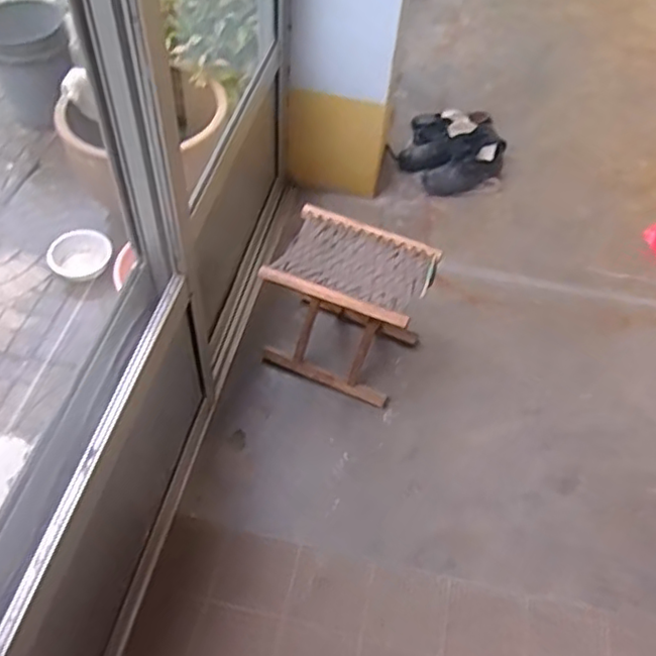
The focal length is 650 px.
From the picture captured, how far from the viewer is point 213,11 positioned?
79.21 inches

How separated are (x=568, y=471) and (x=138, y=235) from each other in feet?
3.280

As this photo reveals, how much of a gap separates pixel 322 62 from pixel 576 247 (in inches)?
33.31

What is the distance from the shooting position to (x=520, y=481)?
4.519ft

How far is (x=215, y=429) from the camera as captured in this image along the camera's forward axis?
4.717ft

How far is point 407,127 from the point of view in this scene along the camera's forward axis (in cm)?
202.7

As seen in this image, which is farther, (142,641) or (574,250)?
(574,250)

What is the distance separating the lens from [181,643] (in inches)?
46.71

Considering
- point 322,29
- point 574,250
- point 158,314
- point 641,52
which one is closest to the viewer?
point 158,314

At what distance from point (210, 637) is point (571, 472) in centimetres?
80.3

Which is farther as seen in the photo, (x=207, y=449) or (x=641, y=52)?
(x=641, y=52)

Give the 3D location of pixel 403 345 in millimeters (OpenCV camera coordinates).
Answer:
(182, 43, 1579)

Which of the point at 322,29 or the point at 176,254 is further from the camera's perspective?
the point at 322,29

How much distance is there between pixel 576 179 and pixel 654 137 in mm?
347

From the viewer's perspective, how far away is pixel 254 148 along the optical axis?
1.569 metres

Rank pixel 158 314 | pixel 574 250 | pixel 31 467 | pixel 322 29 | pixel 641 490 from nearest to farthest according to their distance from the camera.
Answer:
pixel 31 467 < pixel 158 314 < pixel 641 490 < pixel 322 29 < pixel 574 250

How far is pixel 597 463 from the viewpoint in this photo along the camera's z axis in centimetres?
140.3

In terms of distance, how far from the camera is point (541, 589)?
1.248 metres

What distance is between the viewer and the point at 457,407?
149.2cm

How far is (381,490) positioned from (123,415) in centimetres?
62.2

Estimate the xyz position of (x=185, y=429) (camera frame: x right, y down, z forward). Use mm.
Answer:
(-290, 206, 1322)

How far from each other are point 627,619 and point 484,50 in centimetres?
189.1

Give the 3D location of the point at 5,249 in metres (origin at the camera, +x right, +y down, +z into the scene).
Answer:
(-1.051, -0.255, 2.124)
